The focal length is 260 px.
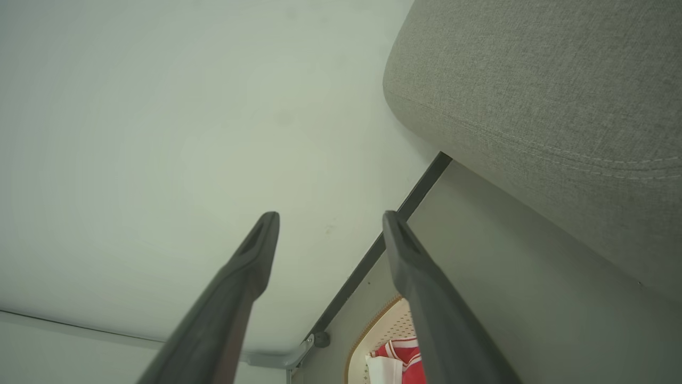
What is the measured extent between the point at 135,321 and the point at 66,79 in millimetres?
733

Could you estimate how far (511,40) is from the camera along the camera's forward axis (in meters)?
0.21

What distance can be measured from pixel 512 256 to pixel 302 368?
95.5 cm

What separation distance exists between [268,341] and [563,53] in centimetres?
113.0

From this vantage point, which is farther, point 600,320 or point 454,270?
point 454,270

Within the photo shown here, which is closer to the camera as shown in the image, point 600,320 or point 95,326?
point 600,320

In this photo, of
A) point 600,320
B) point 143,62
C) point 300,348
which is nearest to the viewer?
point 600,320

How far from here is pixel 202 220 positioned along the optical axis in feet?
2.25

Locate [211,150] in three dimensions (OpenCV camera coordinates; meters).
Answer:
(-0.294, -0.141, 0.591)

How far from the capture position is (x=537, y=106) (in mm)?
193

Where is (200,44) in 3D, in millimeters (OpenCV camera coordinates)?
(-262, -314, 479)

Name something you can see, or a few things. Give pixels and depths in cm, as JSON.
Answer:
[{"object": "seat", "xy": [559, 106], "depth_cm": 17.7}, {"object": "basket", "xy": [383, 325], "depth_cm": 57.5}]

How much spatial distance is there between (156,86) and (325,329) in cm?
92.8

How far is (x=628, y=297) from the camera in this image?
1.121 feet

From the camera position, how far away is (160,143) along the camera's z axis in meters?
0.56

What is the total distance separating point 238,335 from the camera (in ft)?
0.24

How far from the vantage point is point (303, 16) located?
19.09 inches

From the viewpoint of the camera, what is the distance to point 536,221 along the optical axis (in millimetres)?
479
